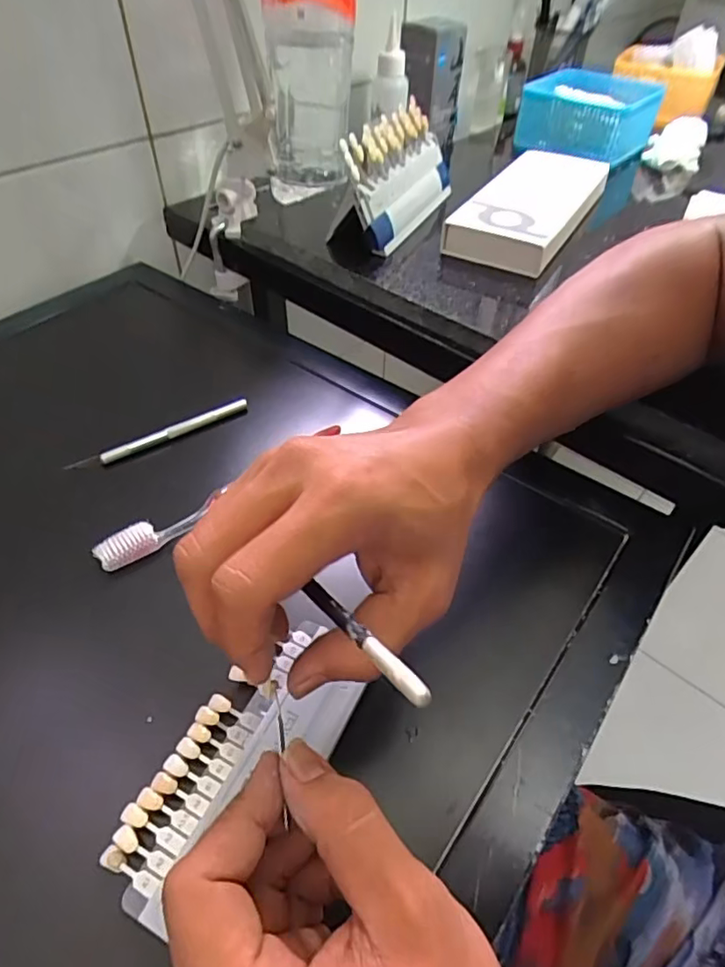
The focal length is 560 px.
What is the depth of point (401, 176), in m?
0.51
